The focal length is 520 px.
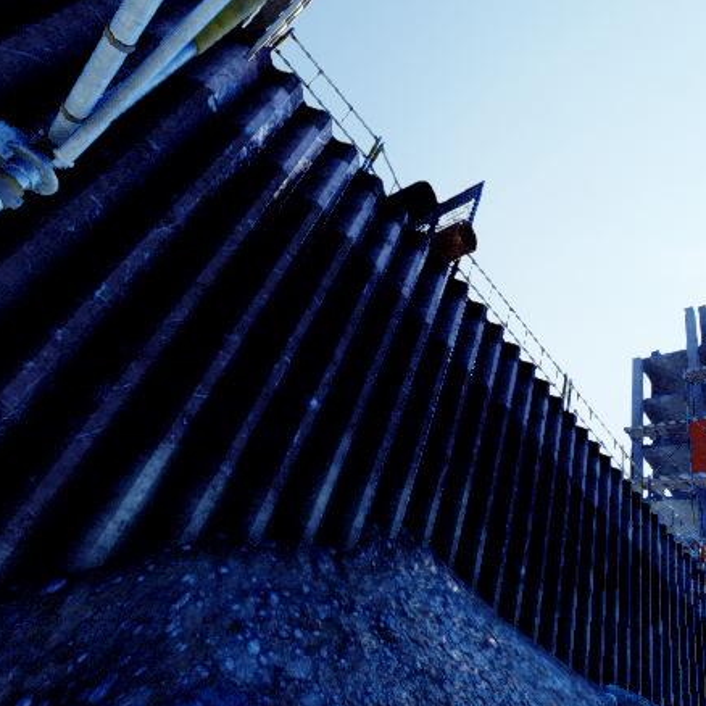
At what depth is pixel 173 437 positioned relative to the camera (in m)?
4.09

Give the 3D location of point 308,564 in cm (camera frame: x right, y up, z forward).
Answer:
(-35, -179, 437)

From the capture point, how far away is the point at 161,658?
3.00 m

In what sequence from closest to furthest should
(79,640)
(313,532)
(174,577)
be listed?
(79,640), (174,577), (313,532)

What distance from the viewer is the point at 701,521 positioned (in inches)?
1095

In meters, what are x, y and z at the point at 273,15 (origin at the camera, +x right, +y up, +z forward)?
(-0.82, 3.60, 5.67)

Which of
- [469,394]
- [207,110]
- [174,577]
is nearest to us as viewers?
[174,577]

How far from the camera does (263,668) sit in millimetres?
3145

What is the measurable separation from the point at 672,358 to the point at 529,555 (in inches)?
1474

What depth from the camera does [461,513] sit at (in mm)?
6173

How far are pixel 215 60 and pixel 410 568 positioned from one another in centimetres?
550

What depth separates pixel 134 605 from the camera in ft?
10.9

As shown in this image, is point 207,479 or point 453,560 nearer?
point 207,479

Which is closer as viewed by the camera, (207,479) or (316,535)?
(207,479)

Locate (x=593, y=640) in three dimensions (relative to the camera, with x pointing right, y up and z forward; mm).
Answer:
(3815, -4537, 7717)

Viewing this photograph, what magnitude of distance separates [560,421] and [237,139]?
21.7 feet

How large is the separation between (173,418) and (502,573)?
464 centimetres

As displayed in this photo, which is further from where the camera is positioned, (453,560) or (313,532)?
(453,560)

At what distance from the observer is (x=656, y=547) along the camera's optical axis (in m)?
10.3

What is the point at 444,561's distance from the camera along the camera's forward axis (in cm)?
581

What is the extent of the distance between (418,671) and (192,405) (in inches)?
105

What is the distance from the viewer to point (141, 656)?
301cm

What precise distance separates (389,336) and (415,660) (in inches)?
132
